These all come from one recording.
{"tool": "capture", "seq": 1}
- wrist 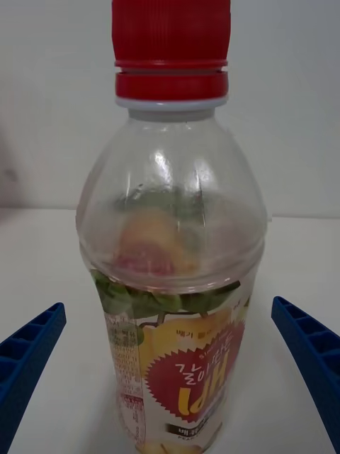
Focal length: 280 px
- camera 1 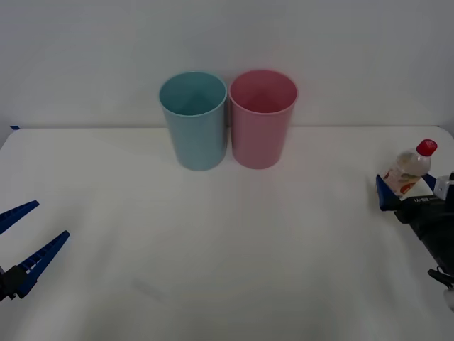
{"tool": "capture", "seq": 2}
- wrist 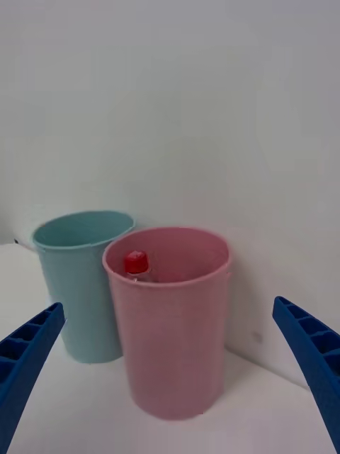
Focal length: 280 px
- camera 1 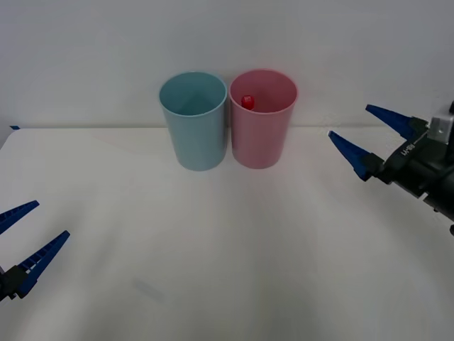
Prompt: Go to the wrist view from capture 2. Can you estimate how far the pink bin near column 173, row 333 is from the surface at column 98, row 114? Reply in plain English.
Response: The vector from the surface at column 98, row 114 to the pink bin near column 173, row 333 has a length of 401 mm.

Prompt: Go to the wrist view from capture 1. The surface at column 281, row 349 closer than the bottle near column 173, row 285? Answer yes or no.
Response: no

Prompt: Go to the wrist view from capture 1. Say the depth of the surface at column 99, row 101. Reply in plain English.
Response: The depth of the surface at column 99, row 101 is 326 mm.

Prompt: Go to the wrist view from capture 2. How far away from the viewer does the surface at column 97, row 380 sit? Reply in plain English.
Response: The surface at column 97, row 380 appears at a camera distance of 433 mm.

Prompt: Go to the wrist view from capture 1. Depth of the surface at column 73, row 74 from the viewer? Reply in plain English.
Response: From where the picture was taken, the surface at column 73, row 74 is about 311 mm away.

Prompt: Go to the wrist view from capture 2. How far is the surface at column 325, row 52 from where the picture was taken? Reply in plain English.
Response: The distance between the lens and the surface at column 325, row 52 is 276 mm.

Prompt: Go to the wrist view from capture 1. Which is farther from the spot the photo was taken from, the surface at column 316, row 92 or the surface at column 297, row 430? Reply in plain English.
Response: Between the surface at column 316, row 92 and the surface at column 297, row 430, the object deeper in the scene is the surface at column 316, row 92.

